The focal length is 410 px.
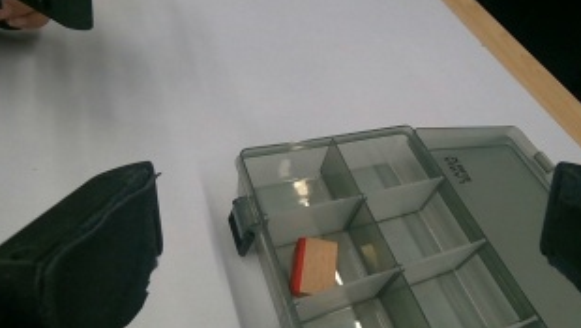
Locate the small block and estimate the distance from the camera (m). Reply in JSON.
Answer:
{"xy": [313, 265], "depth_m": 0.241}

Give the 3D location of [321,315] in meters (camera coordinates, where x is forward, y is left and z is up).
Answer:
(0.237, -0.018, -0.087)

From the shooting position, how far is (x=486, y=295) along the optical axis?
0.856ft

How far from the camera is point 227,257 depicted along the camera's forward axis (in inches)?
9.95

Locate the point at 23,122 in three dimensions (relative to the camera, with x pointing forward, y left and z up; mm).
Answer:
(286, 181, 28)

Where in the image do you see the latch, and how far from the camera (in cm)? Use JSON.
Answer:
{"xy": [242, 225], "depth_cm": 23.6}

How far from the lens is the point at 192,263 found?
246 millimetres

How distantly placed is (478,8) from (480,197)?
0.396 m

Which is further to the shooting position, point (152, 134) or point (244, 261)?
point (152, 134)

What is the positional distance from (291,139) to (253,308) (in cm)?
13.4

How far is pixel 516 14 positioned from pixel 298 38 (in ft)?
4.453

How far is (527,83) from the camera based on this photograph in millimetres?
468

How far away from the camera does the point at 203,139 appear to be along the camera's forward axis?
30.6 cm

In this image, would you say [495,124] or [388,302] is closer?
[388,302]

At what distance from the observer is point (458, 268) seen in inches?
10.52

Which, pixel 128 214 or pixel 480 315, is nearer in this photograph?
pixel 128 214

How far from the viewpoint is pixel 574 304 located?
10.46 inches

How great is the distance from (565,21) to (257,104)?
1.401 meters

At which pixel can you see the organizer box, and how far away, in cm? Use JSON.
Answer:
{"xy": [407, 235], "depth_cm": 28.4}

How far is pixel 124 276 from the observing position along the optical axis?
76mm
